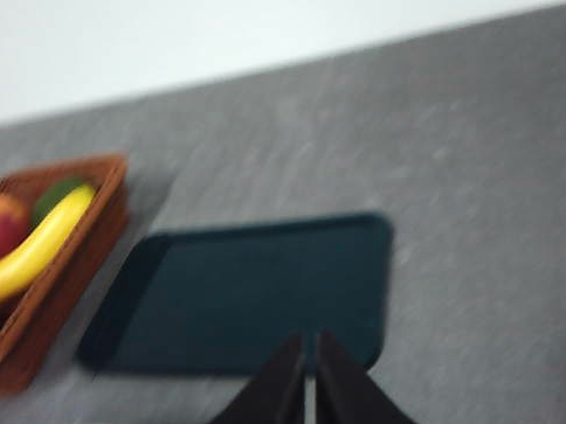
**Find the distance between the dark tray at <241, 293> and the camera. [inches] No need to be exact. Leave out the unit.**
18

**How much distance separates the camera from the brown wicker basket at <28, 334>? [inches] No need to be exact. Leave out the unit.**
18

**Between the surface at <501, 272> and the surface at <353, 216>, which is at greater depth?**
surface at <353, 216>

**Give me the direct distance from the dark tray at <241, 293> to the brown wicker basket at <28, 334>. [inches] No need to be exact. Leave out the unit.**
7

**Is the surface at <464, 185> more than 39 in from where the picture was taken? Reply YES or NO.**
NO

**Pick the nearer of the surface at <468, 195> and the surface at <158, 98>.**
surface at <468, 195>

